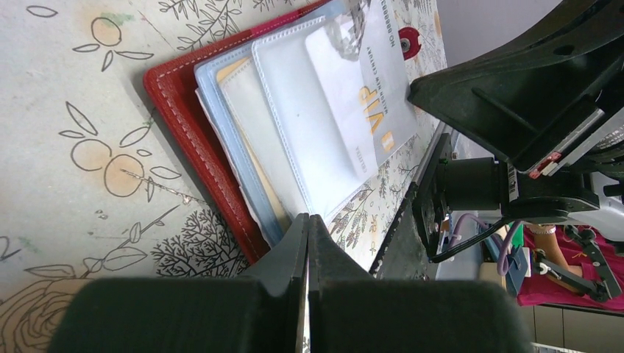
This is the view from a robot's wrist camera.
The estimated depth of point (177, 224) from the camera is 106 mm.
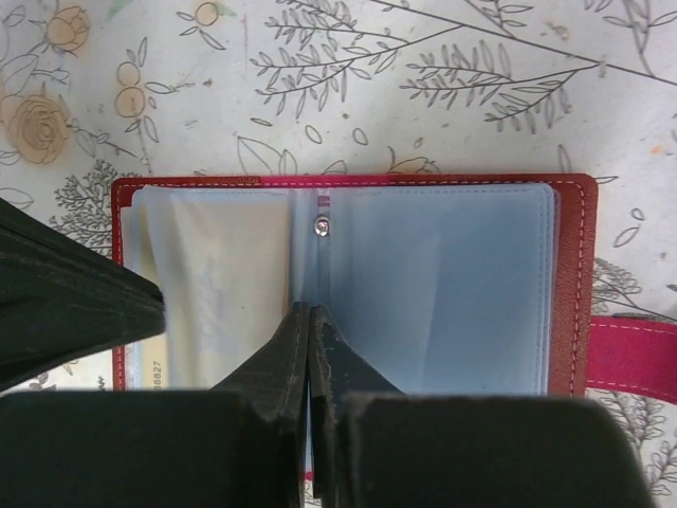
The estimated depth of point (152, 22) from the camera is 160 mm.
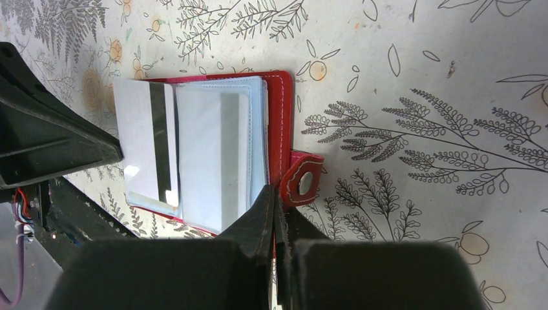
The estimated depth of point (221, 131) from the camera is 159 mm.
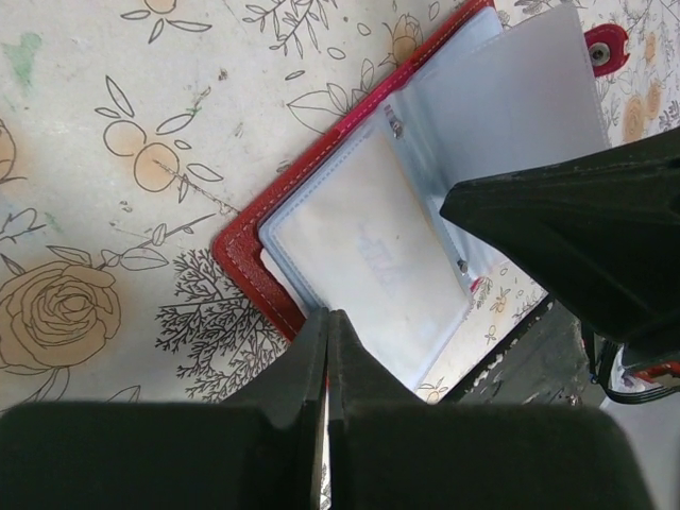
The estimated depth of point (635, 242) from the camera is 143 mm.
